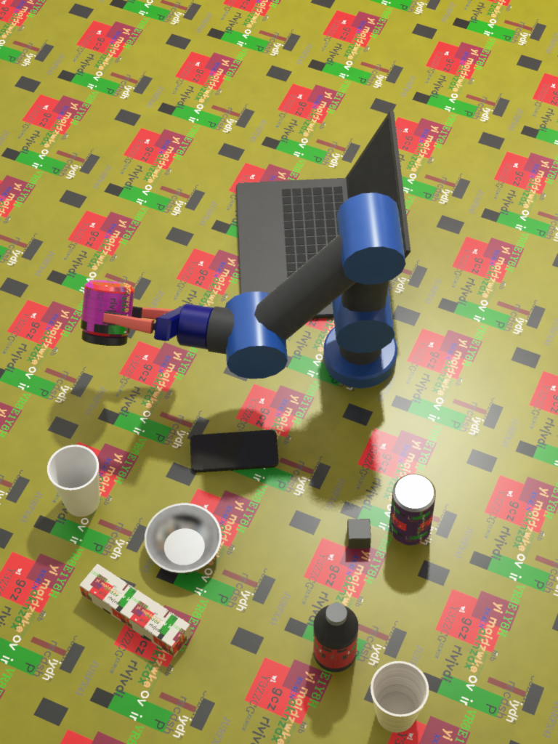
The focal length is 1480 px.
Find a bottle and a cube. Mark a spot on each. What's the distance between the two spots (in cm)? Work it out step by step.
Bottle: pixel (335, 637), depth ≈ 213.8 cm
Cube: pixel (359, 533), depth ≈ 231.5 cm
Gap in the image plane ≈ 13.8 cm
Depth gap = 231.5 − 213.8 = 17.7 cm
Total distance = √(gap in the image plane² + depth gap²) = √(13.8² + 17.7²) = 22.4 cm
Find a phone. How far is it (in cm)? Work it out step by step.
Position in the image: (234, 450)
Edge pixels: (190, 454), (277, 448)
Size in the image = √((277 − 190)² + (454 − 448)²) = 87 px
True size ≈ 14.3 cm
Distance = focal length × true size / size in the image = 1480 × 14.3 / 87 = 243.3 cm
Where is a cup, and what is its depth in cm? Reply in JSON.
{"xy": [74, 474], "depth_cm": 237.5}
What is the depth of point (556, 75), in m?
2.885
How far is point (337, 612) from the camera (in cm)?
212.3
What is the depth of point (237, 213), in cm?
269.5
